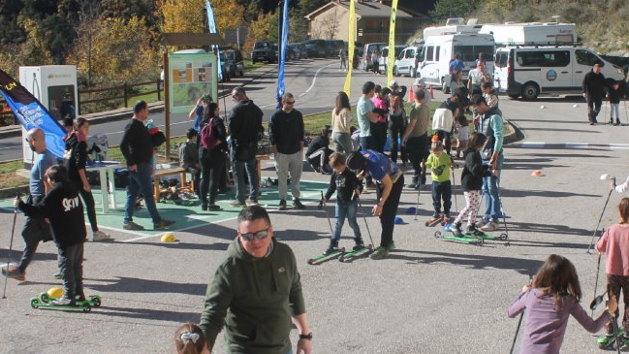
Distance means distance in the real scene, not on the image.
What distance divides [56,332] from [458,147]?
35.1 ft

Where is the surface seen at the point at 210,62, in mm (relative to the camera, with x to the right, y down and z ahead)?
(-2045, -2263, 16958)

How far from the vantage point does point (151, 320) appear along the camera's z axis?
8410mm

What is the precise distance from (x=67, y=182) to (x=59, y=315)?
131 centimetres

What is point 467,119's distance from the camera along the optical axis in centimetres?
1891

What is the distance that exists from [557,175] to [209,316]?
13041mm

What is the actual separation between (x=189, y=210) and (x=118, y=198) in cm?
177

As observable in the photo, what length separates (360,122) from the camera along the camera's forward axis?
49.0 feet

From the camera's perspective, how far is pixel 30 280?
978 cm

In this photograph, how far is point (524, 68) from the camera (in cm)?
3324

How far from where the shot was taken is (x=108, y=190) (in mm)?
14004

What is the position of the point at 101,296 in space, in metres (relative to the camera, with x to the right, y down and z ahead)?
(-2.23, 1.25, 9.17)

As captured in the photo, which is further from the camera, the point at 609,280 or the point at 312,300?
the point at 312,300

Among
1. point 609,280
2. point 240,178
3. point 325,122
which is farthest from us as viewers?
point 325,122

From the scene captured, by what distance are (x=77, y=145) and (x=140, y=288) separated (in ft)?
6.24

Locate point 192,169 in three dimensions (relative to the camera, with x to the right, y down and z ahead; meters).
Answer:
(-2.06, -0.14, 14.61)

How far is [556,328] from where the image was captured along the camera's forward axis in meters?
5.15

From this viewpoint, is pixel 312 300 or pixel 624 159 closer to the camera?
pixel 312 300

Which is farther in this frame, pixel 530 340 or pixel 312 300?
pixel 312 300

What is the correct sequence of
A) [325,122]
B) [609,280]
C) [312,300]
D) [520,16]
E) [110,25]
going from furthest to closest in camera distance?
[520,16] → [110,25] → [325,122] → [312,300] → [609,280]

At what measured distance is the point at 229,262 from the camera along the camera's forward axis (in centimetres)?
467

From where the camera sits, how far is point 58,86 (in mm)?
17456

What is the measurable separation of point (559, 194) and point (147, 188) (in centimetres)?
700
